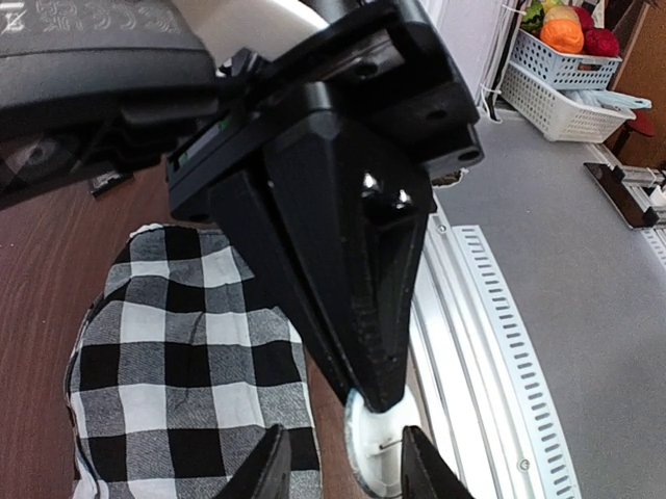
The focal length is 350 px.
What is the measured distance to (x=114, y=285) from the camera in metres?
0.29

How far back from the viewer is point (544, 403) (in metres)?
0.28

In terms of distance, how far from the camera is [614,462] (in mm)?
237

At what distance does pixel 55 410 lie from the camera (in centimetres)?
24.5

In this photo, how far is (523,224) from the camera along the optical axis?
426 mm

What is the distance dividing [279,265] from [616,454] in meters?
0.38

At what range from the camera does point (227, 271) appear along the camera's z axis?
1.140ft

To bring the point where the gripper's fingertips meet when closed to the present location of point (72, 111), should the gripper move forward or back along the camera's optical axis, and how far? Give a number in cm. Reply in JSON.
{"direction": "back", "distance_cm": 5.9}

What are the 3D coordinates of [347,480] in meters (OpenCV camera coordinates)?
(0.004, 0.176, 0.242)

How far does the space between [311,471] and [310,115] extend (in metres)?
0.24

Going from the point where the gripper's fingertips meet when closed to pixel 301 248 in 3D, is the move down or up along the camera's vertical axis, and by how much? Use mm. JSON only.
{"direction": "up", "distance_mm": 56}

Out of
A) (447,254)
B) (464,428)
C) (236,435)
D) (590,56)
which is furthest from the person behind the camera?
(590,56)

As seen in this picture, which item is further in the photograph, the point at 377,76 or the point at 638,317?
the point at 638,317

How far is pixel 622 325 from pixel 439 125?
0.41 m

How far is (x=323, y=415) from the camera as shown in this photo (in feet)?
0.90

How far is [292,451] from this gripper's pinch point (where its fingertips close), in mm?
170

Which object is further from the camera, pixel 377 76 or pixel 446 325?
pixel 446 325

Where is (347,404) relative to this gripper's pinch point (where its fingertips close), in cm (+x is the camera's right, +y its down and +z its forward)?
(0.0, -1.3, -0.2)

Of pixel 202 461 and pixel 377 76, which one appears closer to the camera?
pixel 377 76

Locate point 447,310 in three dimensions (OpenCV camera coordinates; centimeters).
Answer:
(10.8, 5.1, 34.3)

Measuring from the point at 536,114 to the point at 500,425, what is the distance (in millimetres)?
564

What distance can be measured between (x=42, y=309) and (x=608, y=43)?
993 mm

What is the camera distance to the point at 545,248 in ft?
1.32

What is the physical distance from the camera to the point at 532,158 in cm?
52.8

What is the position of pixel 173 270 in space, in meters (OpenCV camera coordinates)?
(-0.171, 0.011, 0.328)

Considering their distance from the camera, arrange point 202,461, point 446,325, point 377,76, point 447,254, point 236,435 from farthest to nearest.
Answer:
point 447,254, point 446,325, point 236,435, point 202,461, point 377,76

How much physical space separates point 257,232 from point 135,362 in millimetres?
227
